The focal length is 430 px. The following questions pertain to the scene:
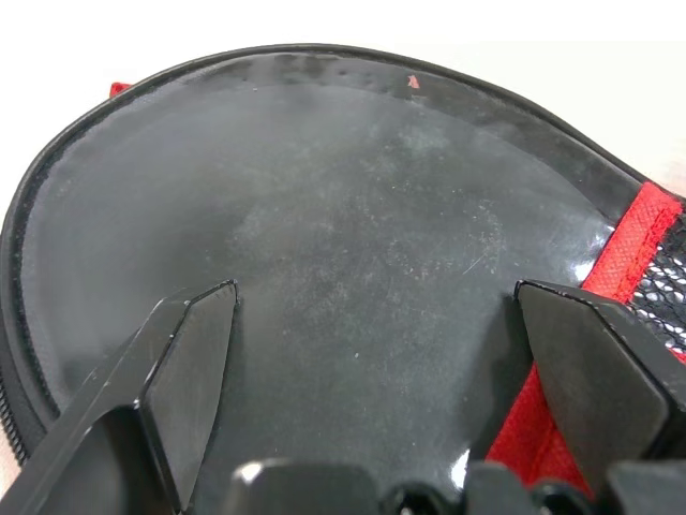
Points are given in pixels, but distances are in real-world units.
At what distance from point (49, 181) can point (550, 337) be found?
5.85 inches

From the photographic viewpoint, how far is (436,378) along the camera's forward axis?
101mm

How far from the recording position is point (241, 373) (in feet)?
0.332

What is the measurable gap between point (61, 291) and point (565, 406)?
121 millimetres

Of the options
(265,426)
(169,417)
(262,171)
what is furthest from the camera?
(262,171)

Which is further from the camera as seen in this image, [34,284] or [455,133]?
[455,133]

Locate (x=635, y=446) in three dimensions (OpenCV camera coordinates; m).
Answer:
(0.046, 0.029, 0.064)

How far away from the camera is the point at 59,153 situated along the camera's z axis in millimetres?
137

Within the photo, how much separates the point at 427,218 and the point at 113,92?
0.132m

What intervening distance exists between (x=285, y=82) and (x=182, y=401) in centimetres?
14.6

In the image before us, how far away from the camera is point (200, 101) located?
164mm

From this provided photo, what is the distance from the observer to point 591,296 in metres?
0.084

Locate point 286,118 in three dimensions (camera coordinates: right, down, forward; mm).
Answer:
(-22, -56, 165)

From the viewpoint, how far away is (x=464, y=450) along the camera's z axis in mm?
91

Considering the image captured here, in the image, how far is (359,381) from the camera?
100 millimetres

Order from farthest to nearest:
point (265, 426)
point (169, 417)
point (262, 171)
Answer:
point (262, 171)
point (265, 426)
point (169, 417)

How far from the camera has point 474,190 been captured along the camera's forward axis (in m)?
0.143

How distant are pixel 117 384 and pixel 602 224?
13.8 cm

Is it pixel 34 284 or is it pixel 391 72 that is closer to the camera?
pixel 34 284

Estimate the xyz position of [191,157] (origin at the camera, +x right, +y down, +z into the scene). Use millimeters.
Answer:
(-53, -36, 146)

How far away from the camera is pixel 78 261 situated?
113 millimetres

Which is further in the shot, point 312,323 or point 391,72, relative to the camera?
point 391,72

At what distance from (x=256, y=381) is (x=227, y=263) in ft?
0.119
